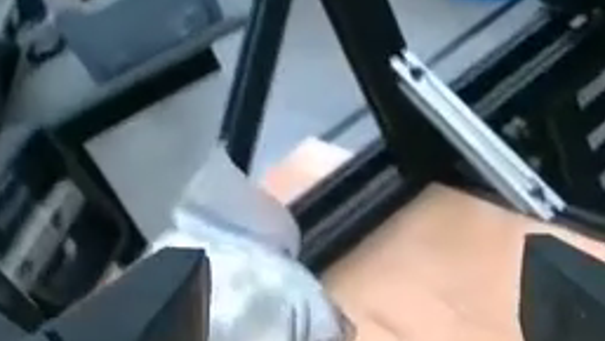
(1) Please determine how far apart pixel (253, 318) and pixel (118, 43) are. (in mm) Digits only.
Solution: 844
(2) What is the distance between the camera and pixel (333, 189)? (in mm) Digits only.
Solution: 594
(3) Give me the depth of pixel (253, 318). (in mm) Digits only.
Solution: 133
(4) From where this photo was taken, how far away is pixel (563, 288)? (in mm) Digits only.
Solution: 92
